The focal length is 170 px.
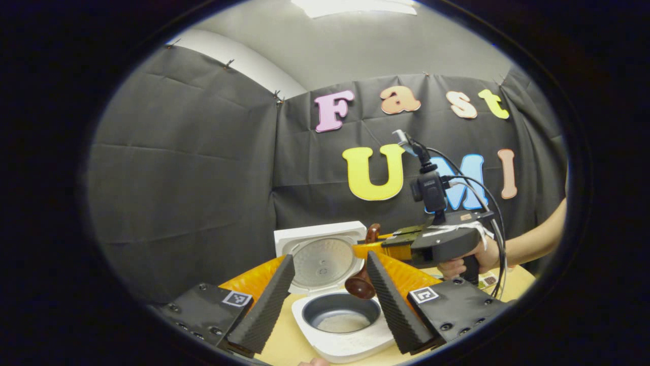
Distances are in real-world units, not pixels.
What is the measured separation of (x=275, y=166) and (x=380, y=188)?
2.296 feet

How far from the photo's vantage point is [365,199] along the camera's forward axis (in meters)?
0.852

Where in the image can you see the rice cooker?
[345, 338]

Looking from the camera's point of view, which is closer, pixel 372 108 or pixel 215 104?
pixel 215 104

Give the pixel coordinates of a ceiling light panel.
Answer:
[356, 5]

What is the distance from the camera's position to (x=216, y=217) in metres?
0.672

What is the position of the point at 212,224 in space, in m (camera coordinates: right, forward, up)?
(-0.571, 0.644, -0.220)

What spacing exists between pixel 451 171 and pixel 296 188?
91.1cm

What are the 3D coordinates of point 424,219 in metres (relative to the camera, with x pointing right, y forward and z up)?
(0.506, 0.712, -0.197)

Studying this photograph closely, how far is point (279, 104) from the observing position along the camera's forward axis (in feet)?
3.819

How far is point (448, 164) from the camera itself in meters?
0.663

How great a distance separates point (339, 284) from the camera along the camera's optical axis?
17.78 inches

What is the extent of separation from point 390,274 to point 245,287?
10.6 cm

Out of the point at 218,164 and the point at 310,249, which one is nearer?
the point at 310,249

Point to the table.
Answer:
(284,343)

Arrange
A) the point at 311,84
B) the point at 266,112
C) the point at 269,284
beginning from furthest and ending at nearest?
1. the point at 311,84
2. the point at 266,112
3. the point at 269,284

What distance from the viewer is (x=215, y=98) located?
2.109 ft

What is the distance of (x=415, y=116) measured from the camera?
76.2 cm

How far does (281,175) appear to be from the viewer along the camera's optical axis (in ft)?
3.446

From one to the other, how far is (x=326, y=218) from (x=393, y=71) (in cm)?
245.5
